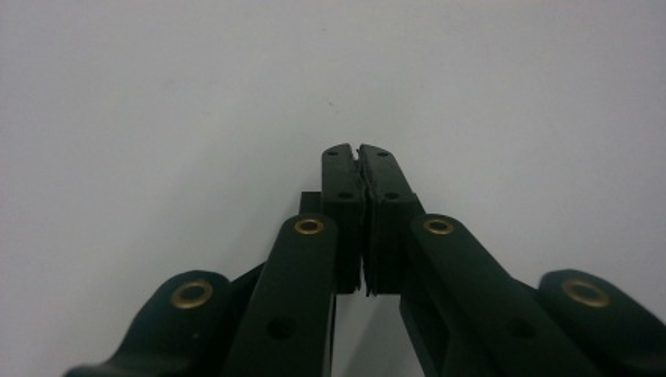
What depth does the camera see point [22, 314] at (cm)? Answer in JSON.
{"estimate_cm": 10.3}

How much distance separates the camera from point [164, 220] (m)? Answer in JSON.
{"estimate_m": 0.115}

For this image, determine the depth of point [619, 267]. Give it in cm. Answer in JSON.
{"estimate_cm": 10.4}

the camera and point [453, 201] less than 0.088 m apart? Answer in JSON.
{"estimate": false}

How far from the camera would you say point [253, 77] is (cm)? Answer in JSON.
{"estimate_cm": 14.2}

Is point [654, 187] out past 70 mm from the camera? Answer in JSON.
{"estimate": true}

